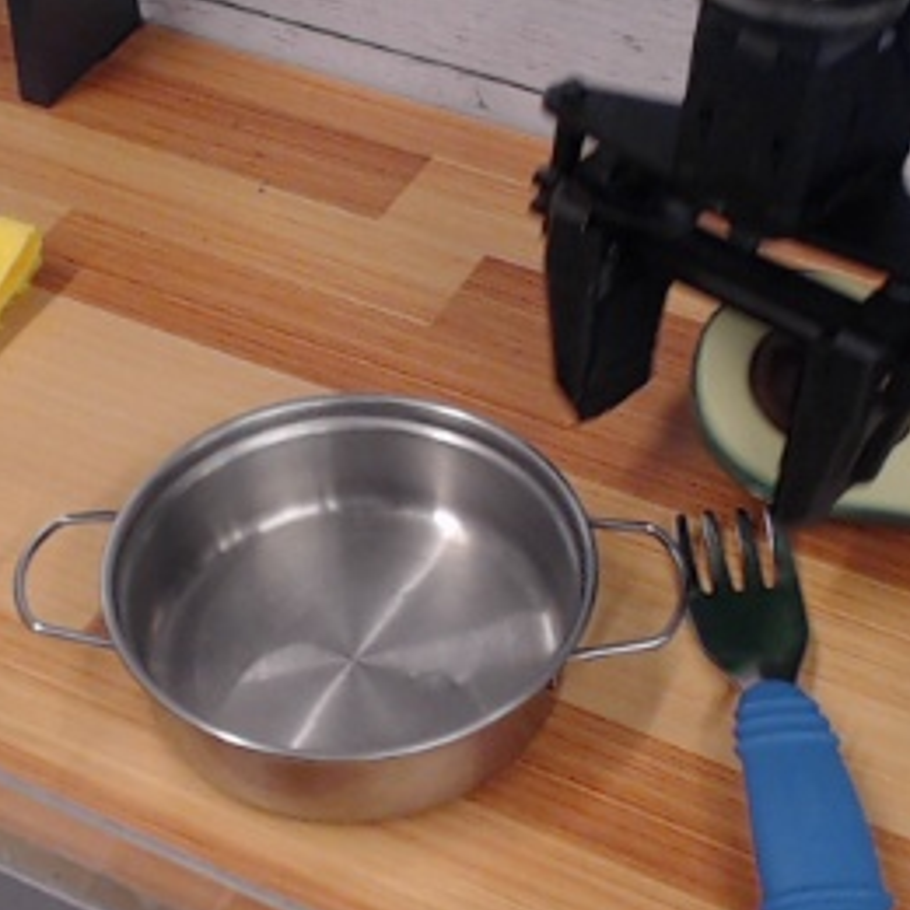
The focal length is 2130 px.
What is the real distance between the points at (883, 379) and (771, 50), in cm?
6.6
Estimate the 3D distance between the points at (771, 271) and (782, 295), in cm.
0.7
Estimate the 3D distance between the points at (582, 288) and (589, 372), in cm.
2.1
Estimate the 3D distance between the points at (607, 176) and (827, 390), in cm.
6.5
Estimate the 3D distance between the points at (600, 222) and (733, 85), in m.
0.05
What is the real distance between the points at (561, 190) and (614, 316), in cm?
3.1
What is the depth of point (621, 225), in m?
0.43
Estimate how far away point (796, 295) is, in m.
0.42
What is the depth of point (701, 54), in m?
0.40
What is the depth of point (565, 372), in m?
0.46
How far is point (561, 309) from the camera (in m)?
0.45
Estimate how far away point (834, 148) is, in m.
0.40
